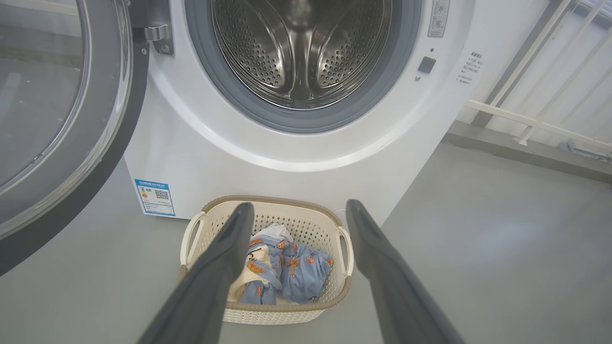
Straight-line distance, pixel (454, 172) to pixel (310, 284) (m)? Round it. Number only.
0.95
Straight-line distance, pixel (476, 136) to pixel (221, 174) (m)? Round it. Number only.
1.42
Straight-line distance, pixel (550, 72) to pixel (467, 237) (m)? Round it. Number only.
1.02
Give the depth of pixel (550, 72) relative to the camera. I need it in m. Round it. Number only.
1.08
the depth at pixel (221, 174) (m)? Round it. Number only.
0.46
